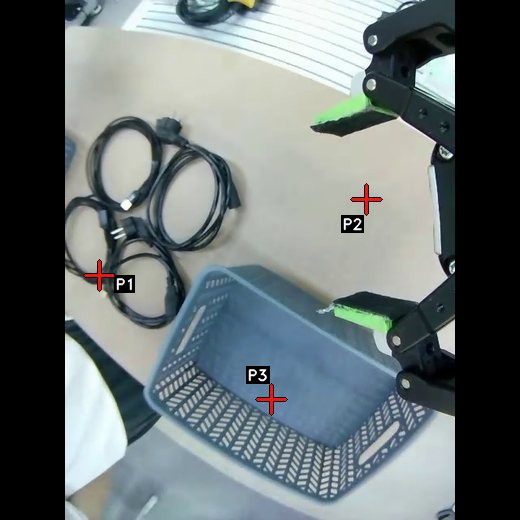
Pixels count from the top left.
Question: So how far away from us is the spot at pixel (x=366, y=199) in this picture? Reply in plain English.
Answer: Close to 14.8 inches.

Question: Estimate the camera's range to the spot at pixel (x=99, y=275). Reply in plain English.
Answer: The spot at pixel (x=99, y=275) sits about 19.2 inches away.

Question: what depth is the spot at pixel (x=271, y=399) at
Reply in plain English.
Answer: I'd estimate 16.9 inches.

